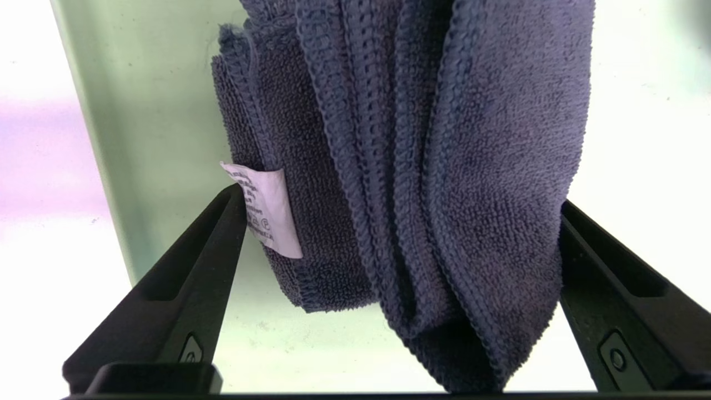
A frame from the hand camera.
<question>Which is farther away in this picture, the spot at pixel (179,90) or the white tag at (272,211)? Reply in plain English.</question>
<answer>Ranking the spot at pixel (179,90) and the white tag at (272,211) by depth, the farther comes out as the spot at pixel (179,90).</answer>
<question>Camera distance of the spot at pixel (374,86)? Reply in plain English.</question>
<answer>The estimated depth of the spot at pixel (374,86) from the camera is 6.8 centimeters.</answer>
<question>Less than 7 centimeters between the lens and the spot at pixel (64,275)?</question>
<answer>no</answer>
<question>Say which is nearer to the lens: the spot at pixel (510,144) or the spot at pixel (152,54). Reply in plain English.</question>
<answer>Of the spot at pixel (152,54) and the spot at pixel (510,144), the one nearer the lens is the spot at pixel (510,144).</answer>
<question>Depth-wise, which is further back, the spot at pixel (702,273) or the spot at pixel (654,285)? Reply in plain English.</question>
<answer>Between the spot at pixel (702,273) and the spot at pixel (654,285), the one lying at greater depth is the spot at pixel (702,273).</answer>
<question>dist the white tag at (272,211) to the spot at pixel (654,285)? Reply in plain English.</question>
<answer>The distance of the white tag at (272,211) from the spot at pixel (654,285) is about 9.1 centimeters.</answer>
